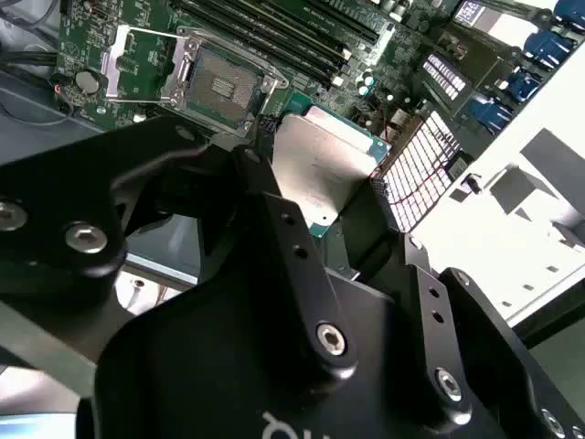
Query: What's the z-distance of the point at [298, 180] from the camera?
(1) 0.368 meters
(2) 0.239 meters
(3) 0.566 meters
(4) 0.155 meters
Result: (4)
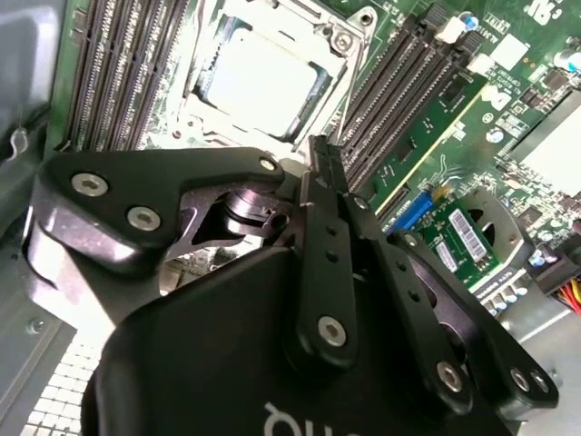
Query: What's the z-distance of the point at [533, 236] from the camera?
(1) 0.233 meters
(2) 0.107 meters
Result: (1)
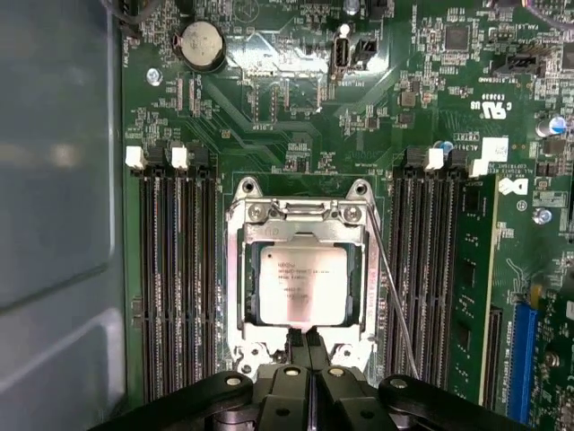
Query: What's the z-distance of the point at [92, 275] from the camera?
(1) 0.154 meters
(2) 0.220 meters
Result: (1)
